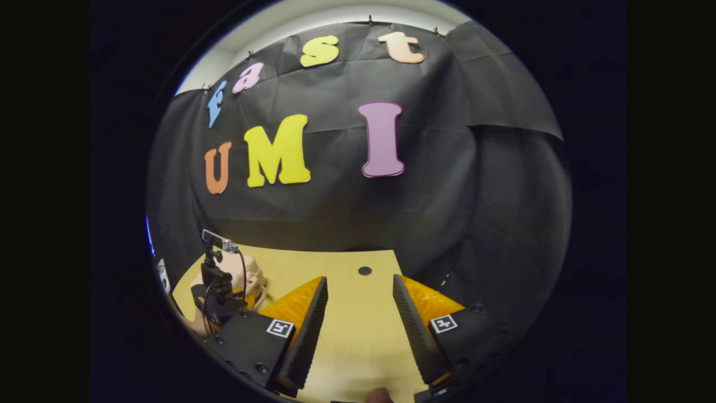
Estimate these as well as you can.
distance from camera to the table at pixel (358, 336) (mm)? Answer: ~412 mm
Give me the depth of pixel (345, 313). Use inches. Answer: ~19.7 in
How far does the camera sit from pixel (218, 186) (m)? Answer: ~0.759 m
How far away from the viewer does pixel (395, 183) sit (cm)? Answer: ~70.2 cm
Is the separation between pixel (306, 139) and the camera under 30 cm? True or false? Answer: False
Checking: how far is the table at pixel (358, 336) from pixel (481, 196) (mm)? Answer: ~799 mm
